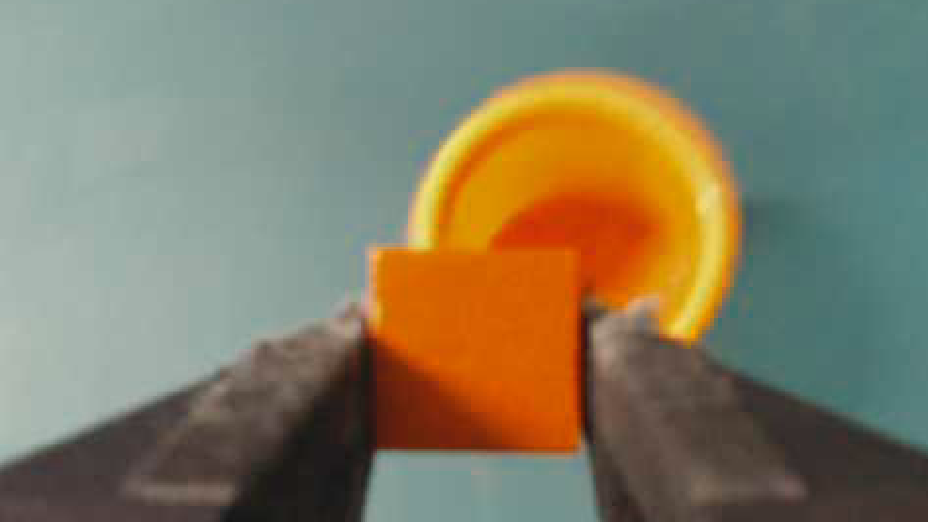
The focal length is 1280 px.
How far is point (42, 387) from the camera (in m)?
0.281
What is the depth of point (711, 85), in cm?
27.9
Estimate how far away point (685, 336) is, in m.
0.221
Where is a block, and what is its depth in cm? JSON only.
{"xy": [473, 348], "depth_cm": 14.5}
